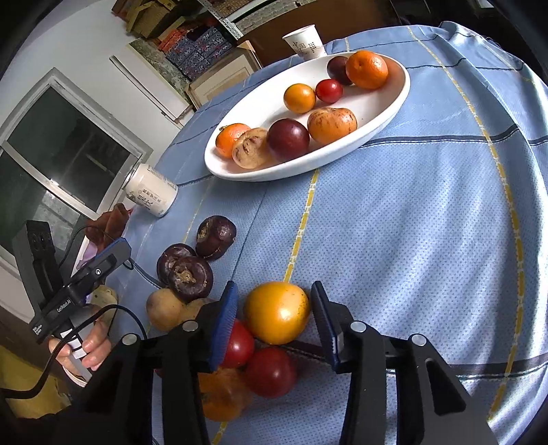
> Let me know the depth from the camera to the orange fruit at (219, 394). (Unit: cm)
about 9.2 centimeters
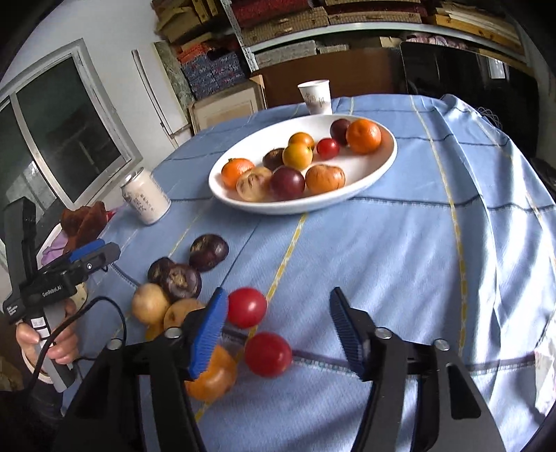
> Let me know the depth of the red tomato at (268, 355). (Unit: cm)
about 11.8 centimeters
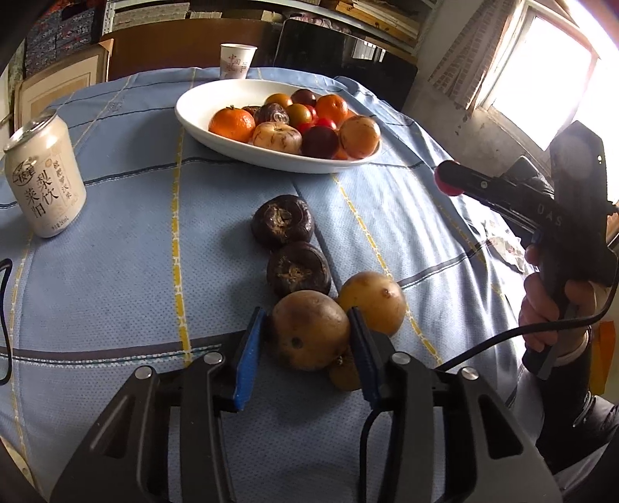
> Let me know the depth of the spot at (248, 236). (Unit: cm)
about 16.8 centimeters
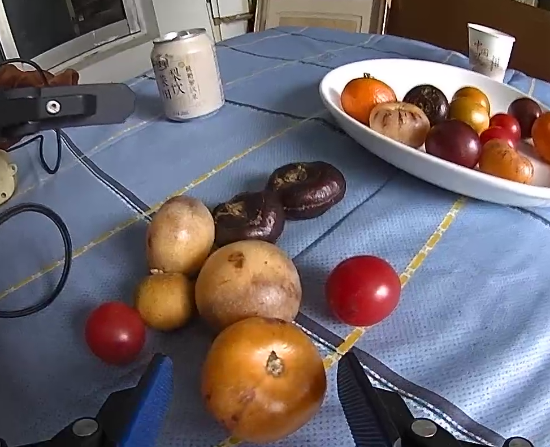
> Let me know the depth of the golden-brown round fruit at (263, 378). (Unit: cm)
about 9.9 centimeters
